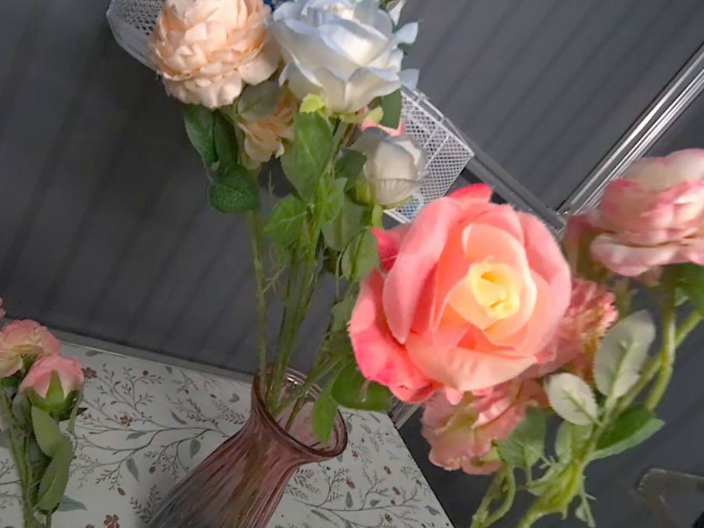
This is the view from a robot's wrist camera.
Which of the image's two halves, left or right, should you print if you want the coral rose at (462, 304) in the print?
right
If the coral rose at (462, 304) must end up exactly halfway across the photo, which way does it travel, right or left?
left
